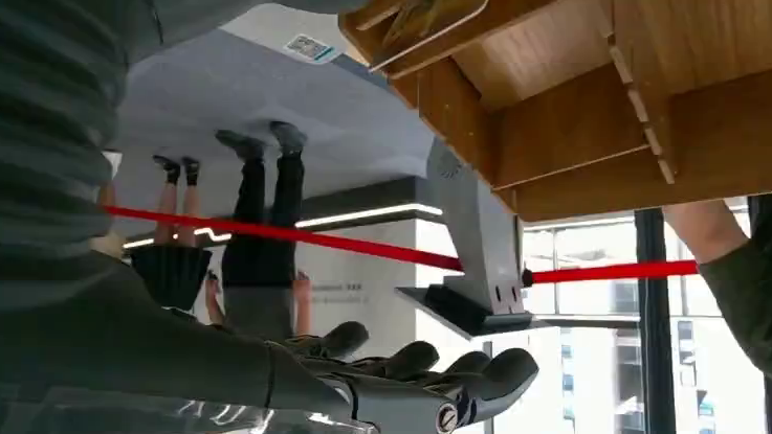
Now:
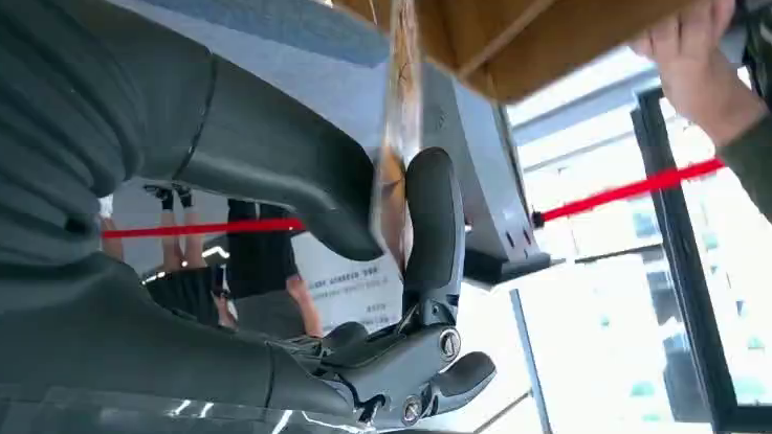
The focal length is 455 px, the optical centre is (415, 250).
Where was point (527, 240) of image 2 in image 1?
[514, 297]
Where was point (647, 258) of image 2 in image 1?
[621, 334]
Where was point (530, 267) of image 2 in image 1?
[510, 325]
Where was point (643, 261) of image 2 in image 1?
[617, 336]
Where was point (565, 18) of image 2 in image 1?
[593, 176]
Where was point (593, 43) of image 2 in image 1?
[610, 203]
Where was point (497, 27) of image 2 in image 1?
[538, 173]
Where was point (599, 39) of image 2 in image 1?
[616, 202]
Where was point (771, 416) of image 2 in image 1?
out of view
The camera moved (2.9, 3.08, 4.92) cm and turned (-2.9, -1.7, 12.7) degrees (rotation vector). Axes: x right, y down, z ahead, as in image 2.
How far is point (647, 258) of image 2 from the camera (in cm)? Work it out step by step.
Same point in image 1: (621, 334)
Lens distortion: small
Corrected for the turn = (621, 334) rotated by (2.9, 1.7, -12.7) degrees = (647, 263)
Disparity in y = 263 - 258 = 5 px, too small to triangulate
Estimated depth: about 333.9 cm
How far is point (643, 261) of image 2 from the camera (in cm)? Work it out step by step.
Same point in image 1: (617, 336)
Lens distortion: small
Corrected for the turn = (617, 336) rotated by (2.9, 1.7, -12.7) degrees = (644, 265)
Disparity in y = 265 - 261 = 4 px, too small to triangulate
Estimated depth: about 335.2 cm
